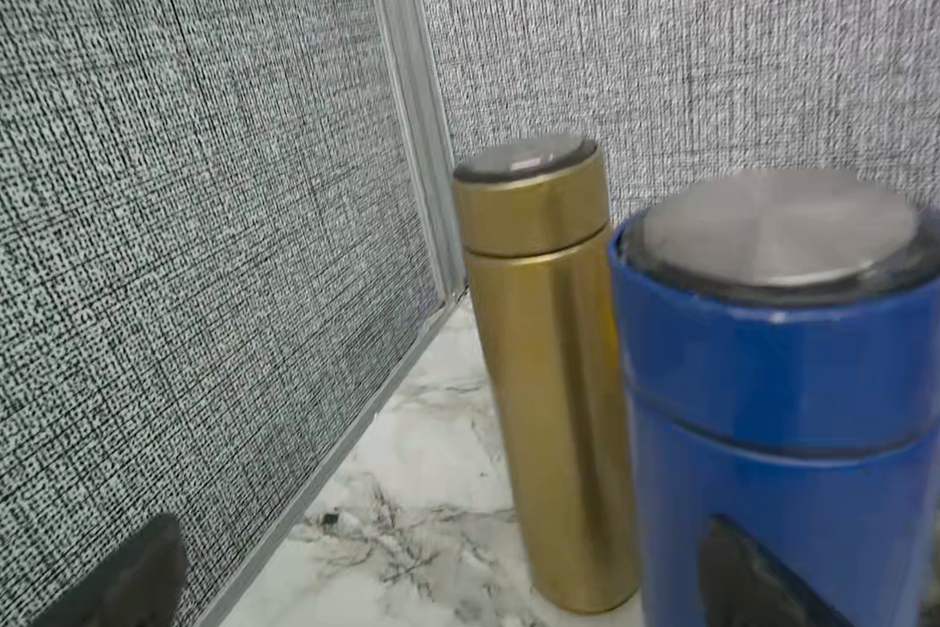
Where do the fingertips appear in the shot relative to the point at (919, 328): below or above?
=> below
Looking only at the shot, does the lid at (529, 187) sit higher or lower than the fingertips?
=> higher
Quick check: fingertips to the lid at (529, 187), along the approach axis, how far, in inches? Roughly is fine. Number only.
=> 4
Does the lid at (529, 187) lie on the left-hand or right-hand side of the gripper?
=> right
